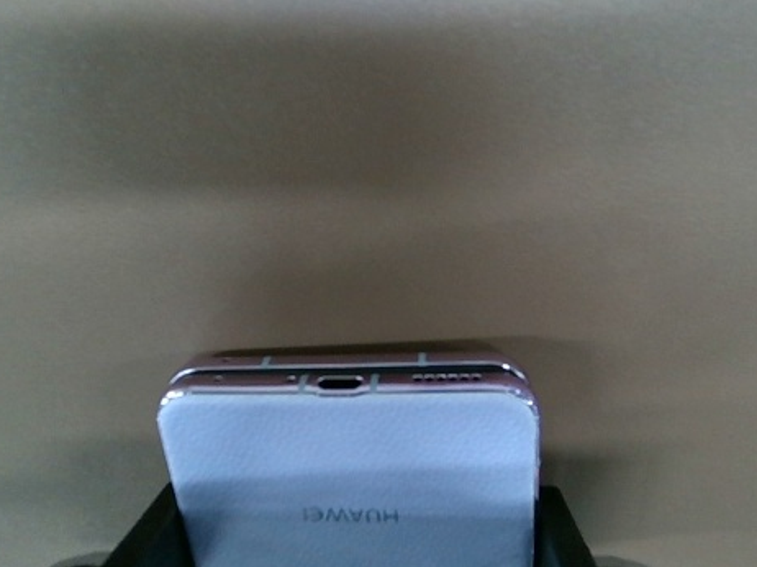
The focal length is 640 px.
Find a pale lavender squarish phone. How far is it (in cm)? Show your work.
Location: (356, 489)
Edge pixels: (179, 502), (534, 502)
Apparent size = 534 − 179 = 355 px
Physical size ≈ 7.2 cm
Depth = focal length × physical size ÷ apparent size = 640 × 7.2 ÷ 355 = 13.0 cm
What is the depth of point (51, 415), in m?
0.139
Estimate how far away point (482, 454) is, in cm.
12.1
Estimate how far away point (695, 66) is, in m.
0.109
